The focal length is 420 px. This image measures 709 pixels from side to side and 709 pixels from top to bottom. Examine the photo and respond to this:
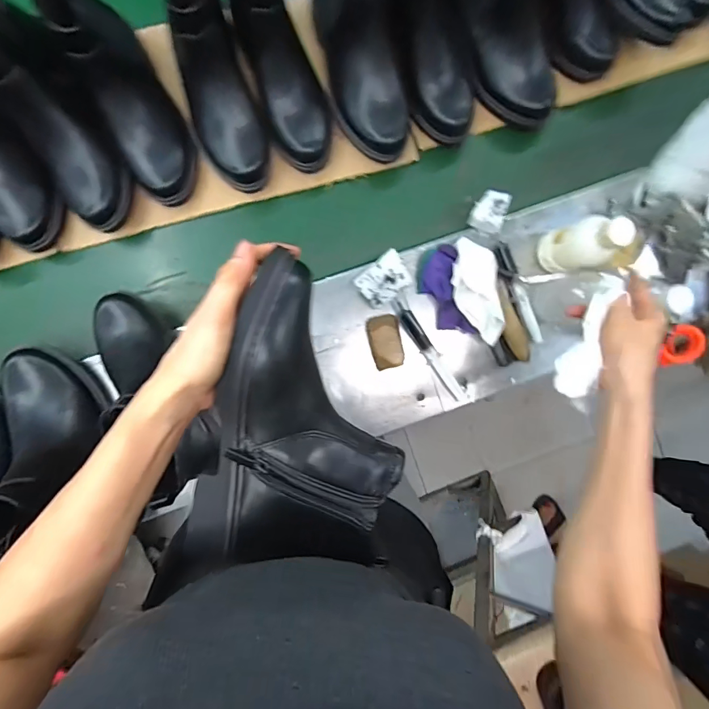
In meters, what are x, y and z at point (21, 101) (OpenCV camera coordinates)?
(-0.370, -0.282, 0.464)

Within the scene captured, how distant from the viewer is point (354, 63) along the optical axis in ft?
1.80

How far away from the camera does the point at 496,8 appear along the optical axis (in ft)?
1.76

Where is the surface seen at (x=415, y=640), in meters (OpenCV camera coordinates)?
(0.033, 0.156, 0.228)

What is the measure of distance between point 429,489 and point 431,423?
8.82 inches

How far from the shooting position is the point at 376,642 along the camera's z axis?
8.64 inches

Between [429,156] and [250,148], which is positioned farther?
[429,156]

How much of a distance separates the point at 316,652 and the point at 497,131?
2.217 feet

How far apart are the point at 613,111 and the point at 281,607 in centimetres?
80.3

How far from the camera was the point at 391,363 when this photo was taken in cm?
56.5

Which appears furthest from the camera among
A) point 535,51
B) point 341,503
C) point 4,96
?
point 535,51

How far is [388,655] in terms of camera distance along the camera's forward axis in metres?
0.21

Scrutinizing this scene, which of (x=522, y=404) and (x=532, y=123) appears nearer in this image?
(x=532, y=123)

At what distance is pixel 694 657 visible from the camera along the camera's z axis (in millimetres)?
755

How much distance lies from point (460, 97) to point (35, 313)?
782 millimetres

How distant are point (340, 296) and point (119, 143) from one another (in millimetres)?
328

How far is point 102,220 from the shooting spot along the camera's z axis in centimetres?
53.9

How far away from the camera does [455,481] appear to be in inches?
55.23

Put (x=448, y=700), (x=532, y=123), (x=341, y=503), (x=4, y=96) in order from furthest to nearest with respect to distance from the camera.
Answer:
(x=532, y=123)
(x=4, y=96)
(x=341, y=503)
(x=448, y=700)

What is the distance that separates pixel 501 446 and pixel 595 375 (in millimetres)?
1082

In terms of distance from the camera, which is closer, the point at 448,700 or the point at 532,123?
the point at 448,700

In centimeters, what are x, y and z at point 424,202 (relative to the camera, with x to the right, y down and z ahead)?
(11.1, -24.2, 66.4)

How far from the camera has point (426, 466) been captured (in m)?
1.39
